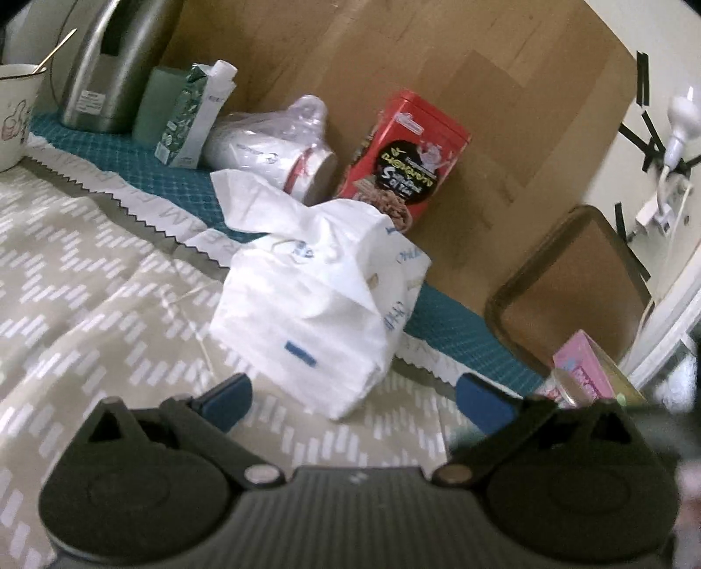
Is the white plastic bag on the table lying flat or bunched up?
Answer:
The white plastic bag is bunched up and standing above the table.
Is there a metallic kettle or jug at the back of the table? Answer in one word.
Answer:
Yes
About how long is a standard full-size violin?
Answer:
A full-size violin is about 60 centimetres long.
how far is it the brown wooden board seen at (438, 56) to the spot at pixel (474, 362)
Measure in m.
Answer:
0.374 m
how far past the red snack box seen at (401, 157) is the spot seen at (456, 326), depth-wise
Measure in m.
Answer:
0.070 m
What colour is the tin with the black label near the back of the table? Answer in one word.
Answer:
Red
